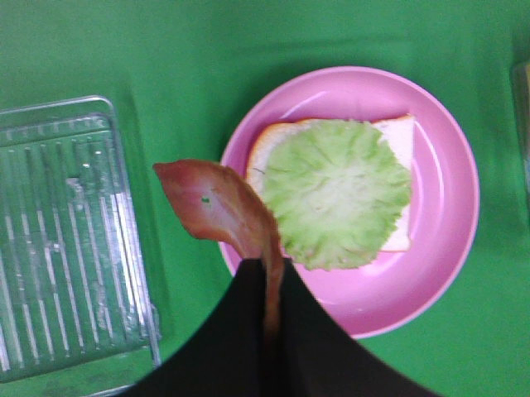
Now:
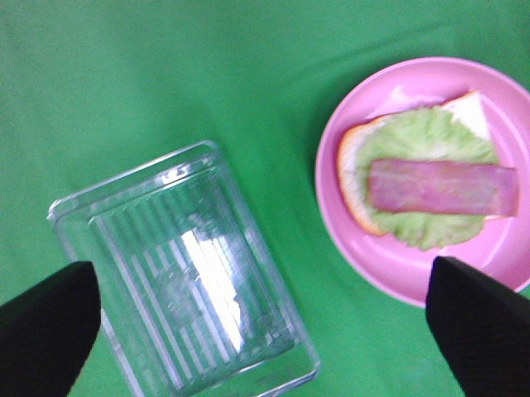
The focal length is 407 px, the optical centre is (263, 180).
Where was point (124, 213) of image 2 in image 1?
out of view
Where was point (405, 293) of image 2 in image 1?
hidden
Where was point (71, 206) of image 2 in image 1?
out of view
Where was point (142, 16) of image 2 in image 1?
out of view
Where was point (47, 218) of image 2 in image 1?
out of view
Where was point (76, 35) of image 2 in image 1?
out of view
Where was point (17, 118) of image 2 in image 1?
out of view
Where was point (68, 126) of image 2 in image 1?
out of view
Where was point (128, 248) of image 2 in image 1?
out of view
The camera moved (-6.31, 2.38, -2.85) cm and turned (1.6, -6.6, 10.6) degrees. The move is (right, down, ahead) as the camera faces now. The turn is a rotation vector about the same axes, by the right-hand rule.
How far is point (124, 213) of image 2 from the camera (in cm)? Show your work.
Match in image 1: out of view, so can't triangulate
Estimated depth ≈ 34.9 cm
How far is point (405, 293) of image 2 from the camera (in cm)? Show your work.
Match in image 1: hidden, so can't triangulate
Estimated depth ≈ 33.0 cm
